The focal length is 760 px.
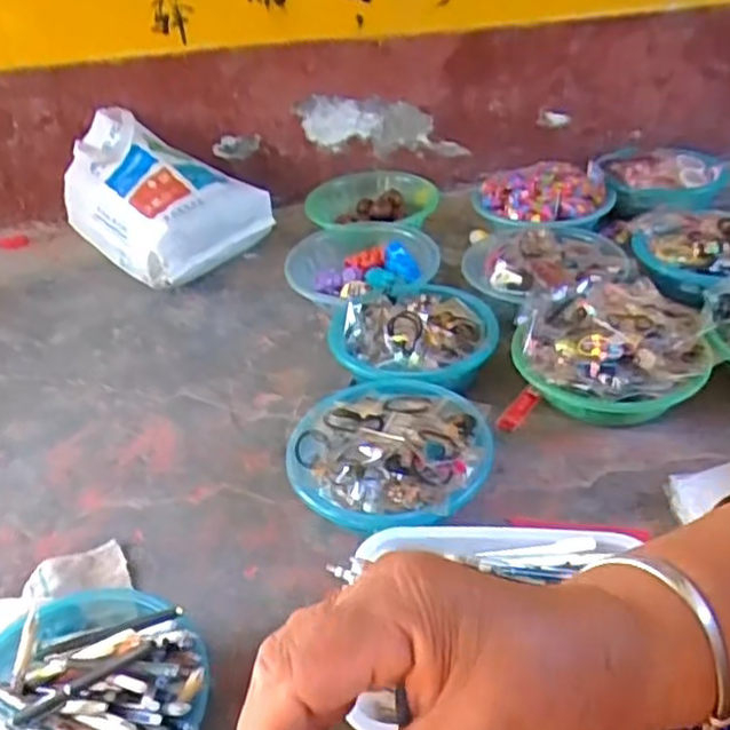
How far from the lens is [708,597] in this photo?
0.804 ft

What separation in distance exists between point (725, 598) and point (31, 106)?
1574 millimetres

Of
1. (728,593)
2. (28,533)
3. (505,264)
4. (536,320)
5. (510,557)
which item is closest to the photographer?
(728,593)

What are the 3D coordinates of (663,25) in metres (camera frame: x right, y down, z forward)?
(0.574, -0.653, 1.464)

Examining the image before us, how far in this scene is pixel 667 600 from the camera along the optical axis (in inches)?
9.56

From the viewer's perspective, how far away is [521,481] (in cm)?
88.6

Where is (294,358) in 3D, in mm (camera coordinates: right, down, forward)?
(-105, -9, 1140)

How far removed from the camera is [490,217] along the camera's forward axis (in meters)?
1.35

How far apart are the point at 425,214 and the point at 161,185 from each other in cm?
50.0

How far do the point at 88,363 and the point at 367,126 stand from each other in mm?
761

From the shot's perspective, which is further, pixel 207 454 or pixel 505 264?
pixel 505 264

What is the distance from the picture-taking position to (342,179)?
1584 millimetres

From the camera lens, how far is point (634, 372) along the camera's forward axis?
0.90 meters

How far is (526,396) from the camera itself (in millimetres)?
1022

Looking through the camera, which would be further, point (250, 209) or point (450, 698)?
point (250, 209)

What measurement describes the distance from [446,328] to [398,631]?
0.83m

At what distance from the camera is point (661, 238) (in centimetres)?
115.8

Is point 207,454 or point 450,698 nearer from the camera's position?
point 450,698

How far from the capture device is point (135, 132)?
4.657 feet

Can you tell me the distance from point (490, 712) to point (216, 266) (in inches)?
50.61

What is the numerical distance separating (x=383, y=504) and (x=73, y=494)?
418mm

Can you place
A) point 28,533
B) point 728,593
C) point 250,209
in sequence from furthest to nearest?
point 250,209, point 28,533, point 728,593

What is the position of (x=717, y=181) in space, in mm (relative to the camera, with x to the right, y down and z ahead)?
(662, -344, 1426)
